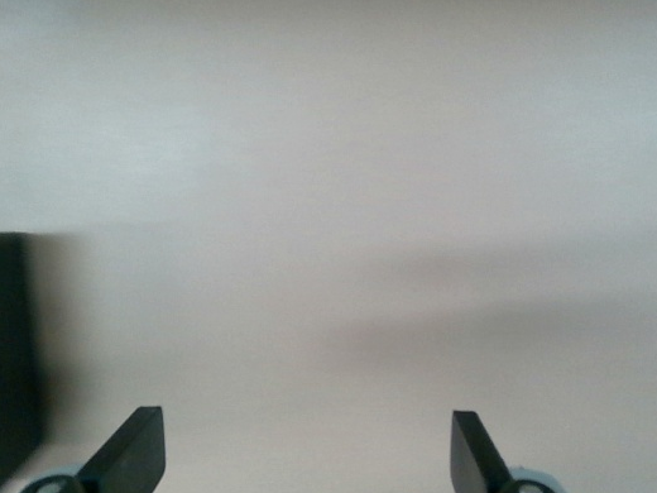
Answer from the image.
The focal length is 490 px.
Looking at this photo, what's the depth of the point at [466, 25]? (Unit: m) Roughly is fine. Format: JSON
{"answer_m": 0.46}
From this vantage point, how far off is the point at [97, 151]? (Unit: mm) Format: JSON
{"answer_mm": 474}
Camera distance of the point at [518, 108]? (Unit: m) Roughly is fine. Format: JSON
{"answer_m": 0.47}
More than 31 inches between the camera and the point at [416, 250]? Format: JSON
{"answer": false}
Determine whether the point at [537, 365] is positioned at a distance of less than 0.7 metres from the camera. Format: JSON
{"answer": true}
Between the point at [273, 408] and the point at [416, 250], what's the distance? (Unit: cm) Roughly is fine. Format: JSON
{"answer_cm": 21}
